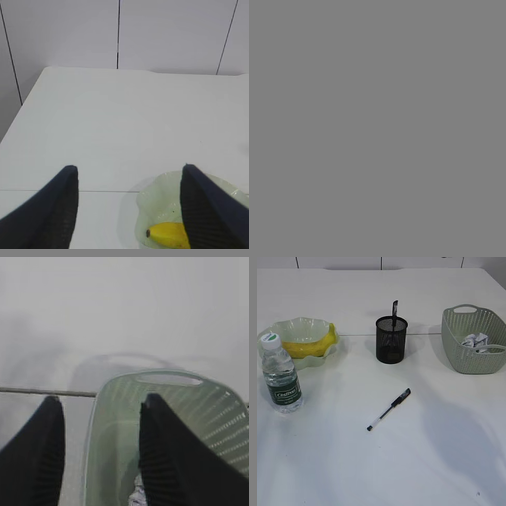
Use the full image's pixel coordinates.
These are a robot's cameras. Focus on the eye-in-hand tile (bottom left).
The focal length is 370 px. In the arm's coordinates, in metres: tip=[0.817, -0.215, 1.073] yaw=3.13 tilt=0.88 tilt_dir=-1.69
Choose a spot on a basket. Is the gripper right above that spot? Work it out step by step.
Basket: at (210, 417)
Where the gripper would land: (58, 475)
Gap right in the image ~ 0.149 m
Gap up in the image ~ 0.051 m
Image right, in the arm's axes = (cos(yaw), sin(yaw)) = (cos(3.13), sin(3.13)) = (-1.000, 0.012)
Image up, in the arm's axes = (-sin(yaw), cos(yaw)) = (-0.012, -1.000)
Move = gap right * image right + gap up * image up = 0.149 * (-1.000, 0.012) + 0.051 * (-0.012, -1.000) = (-0.150, -0.049) m
New position = tip + move = (0.817, -0.215) + (-0.150, -0.049) = (0.667, -0.264) m
Distance to move = sqrt((-0.150)**2 + (-0.049)**2) = 0.158 m
Lined up (within 0.02 m)? 0.158 >= 0.02, so no
